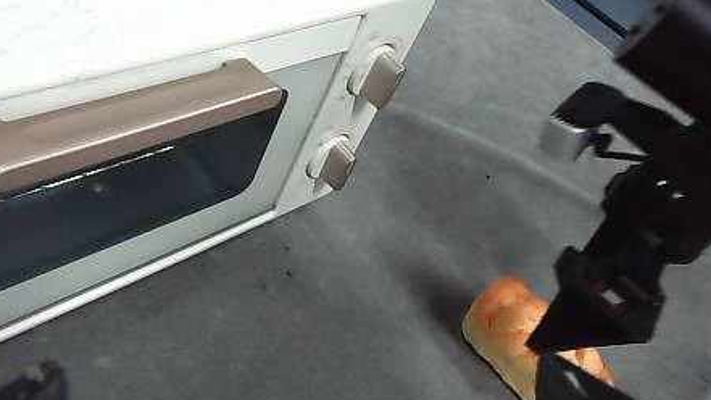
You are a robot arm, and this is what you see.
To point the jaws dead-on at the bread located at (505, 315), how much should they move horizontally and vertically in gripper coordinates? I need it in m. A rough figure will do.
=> 0.14 metres to the right, 0.18 metres down
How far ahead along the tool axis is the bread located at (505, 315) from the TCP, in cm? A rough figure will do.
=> 34 centimetres
